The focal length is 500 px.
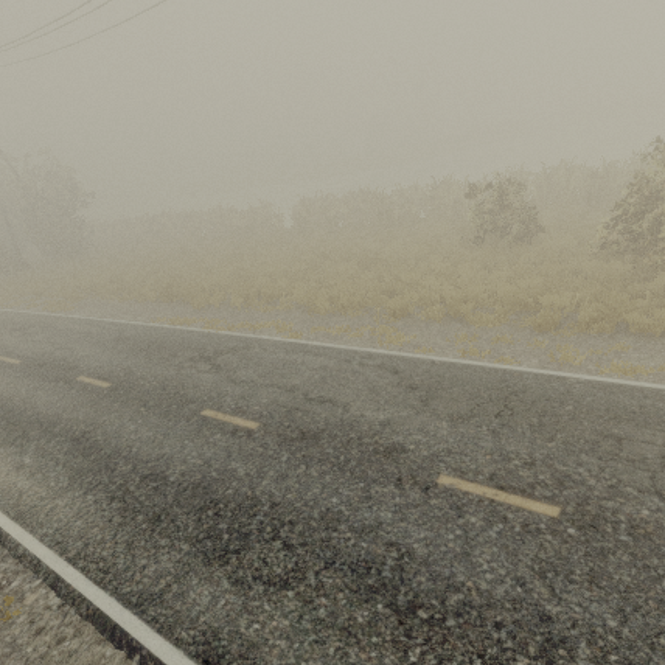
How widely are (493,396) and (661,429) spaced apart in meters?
2.37

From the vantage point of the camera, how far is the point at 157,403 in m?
10.3

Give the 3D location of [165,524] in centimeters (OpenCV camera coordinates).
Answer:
(-236, 272, 666)

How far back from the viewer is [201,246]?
29.8 meters

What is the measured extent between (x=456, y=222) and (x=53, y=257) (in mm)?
28786

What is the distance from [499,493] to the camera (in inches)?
241

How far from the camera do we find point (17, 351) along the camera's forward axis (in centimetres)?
1561

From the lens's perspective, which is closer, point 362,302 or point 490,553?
point 490,553

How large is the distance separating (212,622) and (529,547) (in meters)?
3.56

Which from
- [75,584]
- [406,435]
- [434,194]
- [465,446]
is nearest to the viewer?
[75,584]

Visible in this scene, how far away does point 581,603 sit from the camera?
4.57 metres

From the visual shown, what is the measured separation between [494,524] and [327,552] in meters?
2.00

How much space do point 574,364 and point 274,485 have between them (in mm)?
6047

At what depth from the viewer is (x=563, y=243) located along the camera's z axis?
16.0 m

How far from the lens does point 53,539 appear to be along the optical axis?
6.82 m

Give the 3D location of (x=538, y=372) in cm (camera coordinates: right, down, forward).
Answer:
(369, 76, 908)

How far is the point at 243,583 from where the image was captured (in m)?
5.47

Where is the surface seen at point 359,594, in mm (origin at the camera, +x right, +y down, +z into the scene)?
(287, 2822, 5072)

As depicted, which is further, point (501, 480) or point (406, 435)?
point (406, 435)

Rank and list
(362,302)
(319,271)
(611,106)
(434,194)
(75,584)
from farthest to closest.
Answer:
(611,106) > (434,194) > (319,271) > (362,302) > (75,584)

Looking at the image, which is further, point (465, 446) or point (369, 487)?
point (465, 446)
